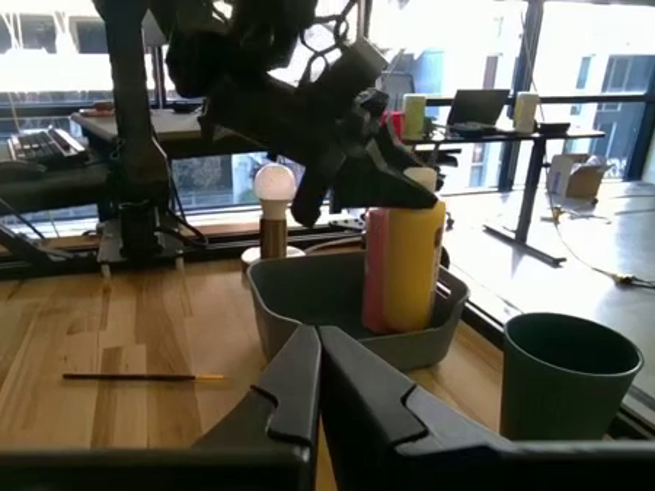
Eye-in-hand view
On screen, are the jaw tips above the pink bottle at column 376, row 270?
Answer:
no
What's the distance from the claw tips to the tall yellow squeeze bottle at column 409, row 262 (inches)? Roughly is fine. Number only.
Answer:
13
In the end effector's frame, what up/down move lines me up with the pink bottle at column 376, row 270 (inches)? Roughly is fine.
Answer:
down by 4
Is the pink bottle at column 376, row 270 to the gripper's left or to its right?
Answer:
right
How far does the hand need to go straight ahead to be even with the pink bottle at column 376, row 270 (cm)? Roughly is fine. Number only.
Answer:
32
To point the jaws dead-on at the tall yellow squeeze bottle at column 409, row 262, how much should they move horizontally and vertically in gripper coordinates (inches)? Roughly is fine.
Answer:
right by 4, down by 4
